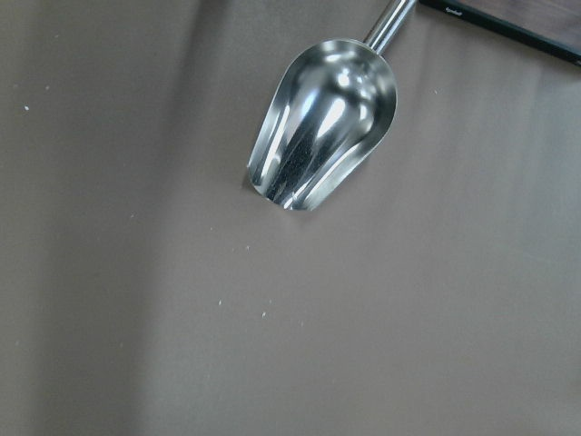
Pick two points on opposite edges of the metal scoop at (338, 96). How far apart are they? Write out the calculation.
Physical span ≈ 17.8 cm
Edge pixels: (283, 206), (372, 29)
Span in pixels = √((372 − 283)² + (206 − 29)²) = 198 px
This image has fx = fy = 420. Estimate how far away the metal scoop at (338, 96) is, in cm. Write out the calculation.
Distance = focal length × physical span / span in pixels = 420 × 17.8 / 198 = 37.8 cm
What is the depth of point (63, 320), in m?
0.351
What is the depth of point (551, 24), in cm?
40.1
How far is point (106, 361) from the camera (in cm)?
35.9
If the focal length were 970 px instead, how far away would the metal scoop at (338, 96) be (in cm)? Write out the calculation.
Distance = focal length × physical span / span in pixels = 970 × 17.8 / 198 = 87.2 cm
